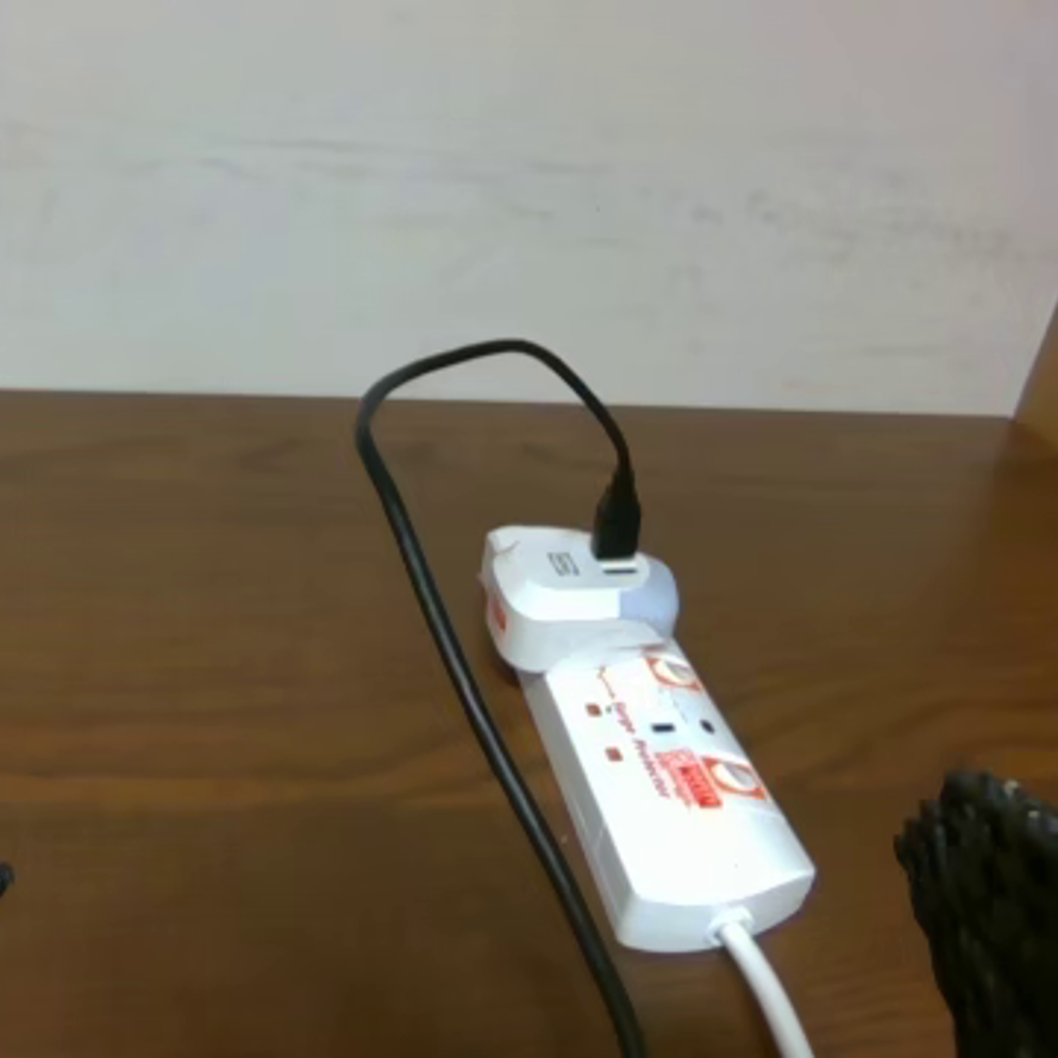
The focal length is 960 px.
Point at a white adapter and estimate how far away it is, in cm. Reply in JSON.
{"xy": [700, 862], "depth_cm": 28.1}
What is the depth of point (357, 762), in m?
0.339
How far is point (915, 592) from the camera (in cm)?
47.6
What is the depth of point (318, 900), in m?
0.287
